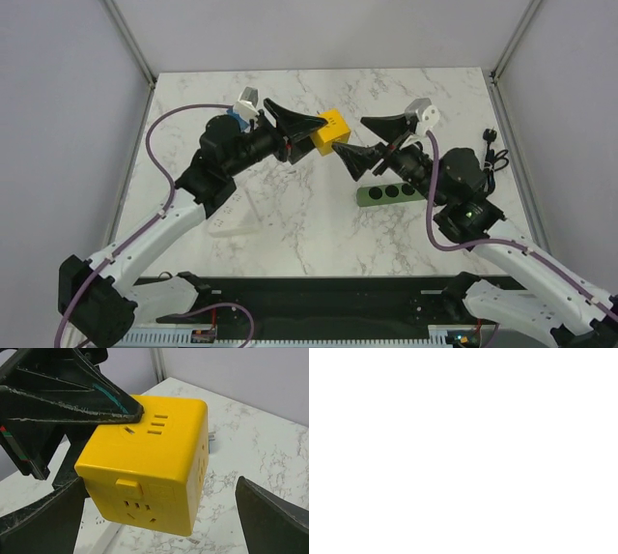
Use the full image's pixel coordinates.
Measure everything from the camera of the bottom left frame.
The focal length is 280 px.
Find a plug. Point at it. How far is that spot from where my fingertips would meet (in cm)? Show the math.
Where the fingertips would meet: at (159, 486), depth: about 14.9 cm
Plug: at (146, 458), depth: about 13.7 cm
Forward = object depth - fingertip depth = 13.7 - 14.9 = -1.2 cm
Right of the fingertips: about -0.6 cm
Down from the fingertips: about -1.6 cm
Total distance = sqrt(forward^2 + right^2 + down^2) = sqrt((-1.2)^2 + (-0.6)^2 + (-1.6)^2) = 2.1 cm
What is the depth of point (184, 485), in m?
0.130
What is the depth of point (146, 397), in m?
0.166
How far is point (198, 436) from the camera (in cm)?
14.6
